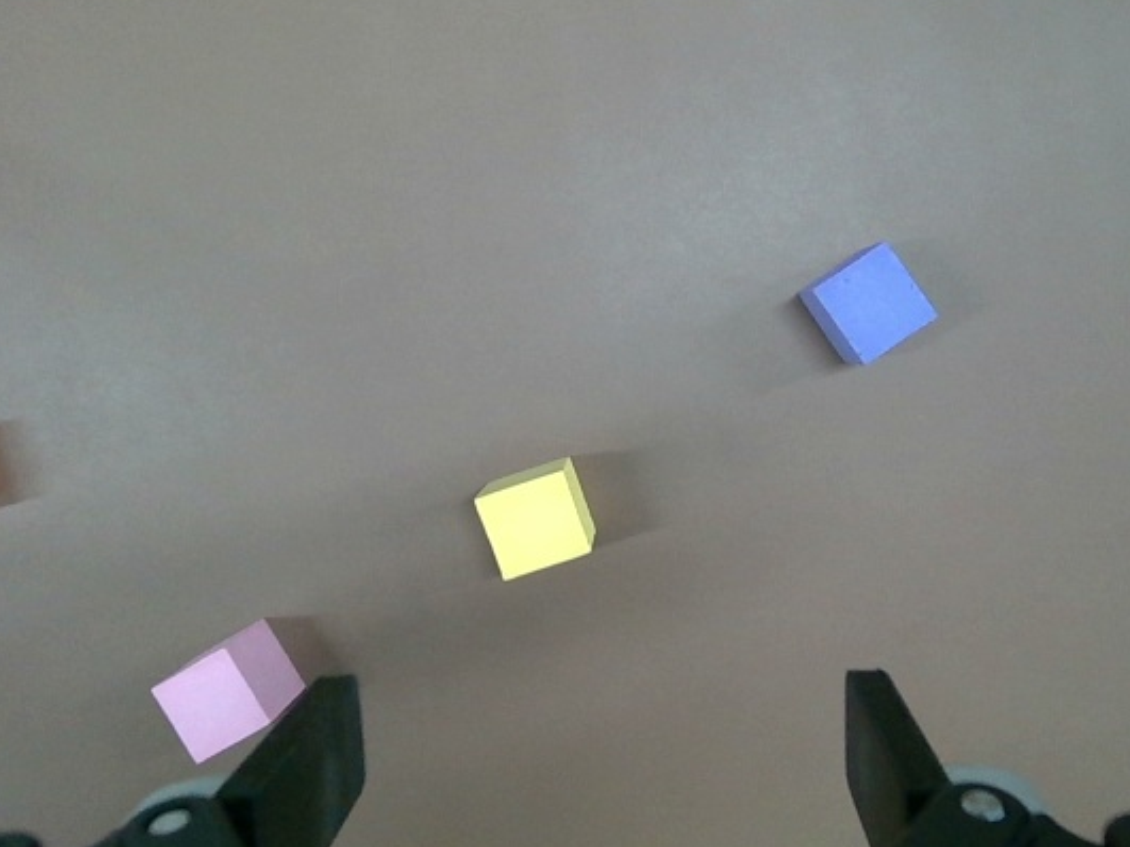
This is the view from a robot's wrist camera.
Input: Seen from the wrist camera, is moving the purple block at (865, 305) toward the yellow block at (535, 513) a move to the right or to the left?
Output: left
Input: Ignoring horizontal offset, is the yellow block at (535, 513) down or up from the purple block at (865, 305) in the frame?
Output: down
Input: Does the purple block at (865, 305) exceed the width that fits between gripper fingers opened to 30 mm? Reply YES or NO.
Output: YES
